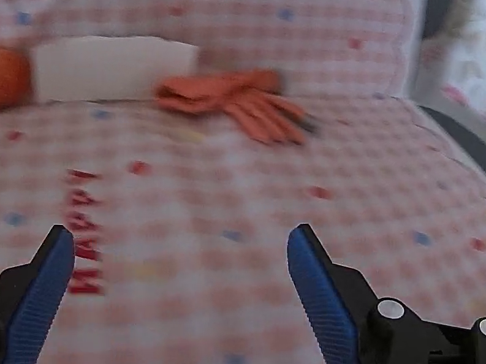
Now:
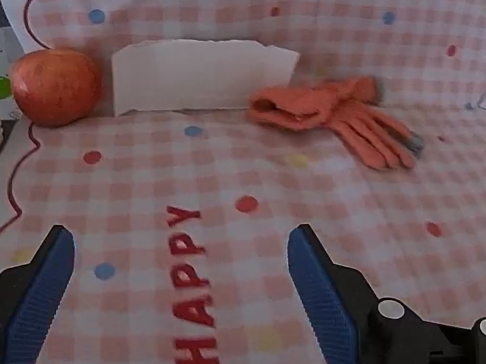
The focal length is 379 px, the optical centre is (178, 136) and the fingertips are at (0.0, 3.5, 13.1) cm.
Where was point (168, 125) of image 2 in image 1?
[80, 110]
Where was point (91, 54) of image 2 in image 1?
[18, 51]
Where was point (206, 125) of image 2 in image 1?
[114, 109]
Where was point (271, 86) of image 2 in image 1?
[172, 76]
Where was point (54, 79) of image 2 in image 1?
out of view
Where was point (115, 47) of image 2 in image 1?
[38, 45]
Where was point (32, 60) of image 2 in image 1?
out of view
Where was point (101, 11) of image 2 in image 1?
[27, 14]
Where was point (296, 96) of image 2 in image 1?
[192, 83]
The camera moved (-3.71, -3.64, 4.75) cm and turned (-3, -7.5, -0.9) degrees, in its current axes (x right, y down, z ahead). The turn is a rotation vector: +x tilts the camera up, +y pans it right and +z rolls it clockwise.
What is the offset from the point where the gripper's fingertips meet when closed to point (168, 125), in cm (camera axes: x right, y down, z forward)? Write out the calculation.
In image 1: (80, 110)
Lens distortion: too large to triangulate
Estimated depth ≈ 32.3 cm
Right of the camera = (x - centre x) × depth / focal length = (168 - 178) × 32.3 / 379 = -0.9 cm
Down from the camera = (y - centre y) × depth / focal length = (125 - 136) × 32.3 / 379 = -0.9 cm
Offset = (right, down, depth) - fingertips = (-0.9, -0.9, 32.3) - (0.0, 3.5, 13.1) = (-0.9, -4.4, 19.2) cm
Between the fingers? no
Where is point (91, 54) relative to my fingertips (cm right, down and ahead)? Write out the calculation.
In image 1: (18, 51)
Lens distortion: too large to triangulate
Estimated depth ≈ 34.2 cm
Right of the camera ≈ -8.2 cm
Down from the camera ≈ -7.6 cm
Offset = (right, down, depth) - fingertips = (-8.2, -7.6, 34.2) - (0.0, 3.5, 13.1) = (-8.2, -11.1, 21.1) cm
Between the fingers? no
